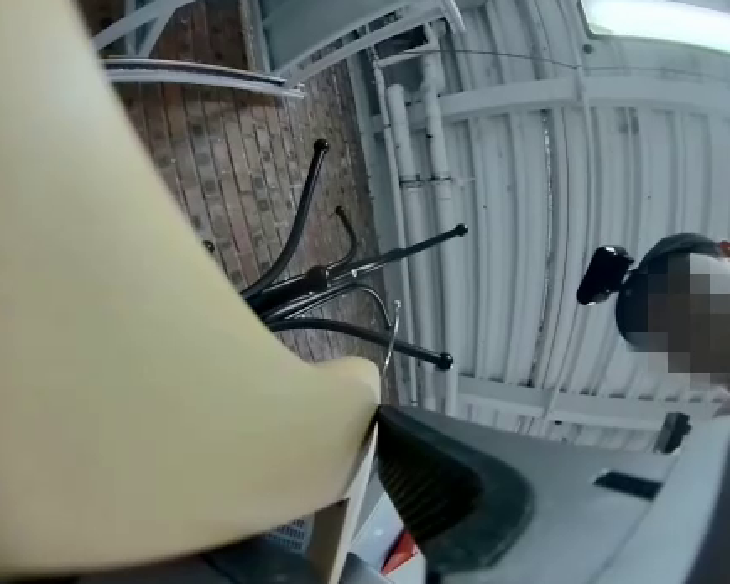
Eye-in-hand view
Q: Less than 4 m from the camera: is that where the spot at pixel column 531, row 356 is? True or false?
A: true
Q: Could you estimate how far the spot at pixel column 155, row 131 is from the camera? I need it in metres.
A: 0.48 m
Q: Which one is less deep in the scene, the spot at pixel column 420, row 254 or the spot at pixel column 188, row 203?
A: the spot at pixel column 188, row 203
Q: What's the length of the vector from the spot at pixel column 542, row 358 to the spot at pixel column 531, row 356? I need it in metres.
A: 0.09 m
